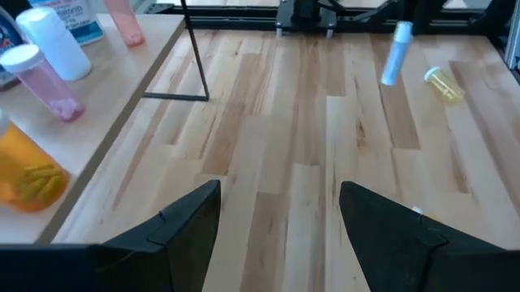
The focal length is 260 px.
Input: Based on the photo, which is farther from the gripper's fingertips: the white bottle at (41, 23) or the pink bottle at (22, 60)?
Output: the white bottle
Input: are the fingers sitting to the right of the orange jar? (yes/no)
Output: yes
Input: Along the gripper's pointing axis, does a displacement of 20 millimetres leave the fingertips short of the plane level with the orange jar? (yes/no)
Output: yes
Input: Against the orange jar, is the white bottle at (41, 23) down or up in the picture?
Output: up
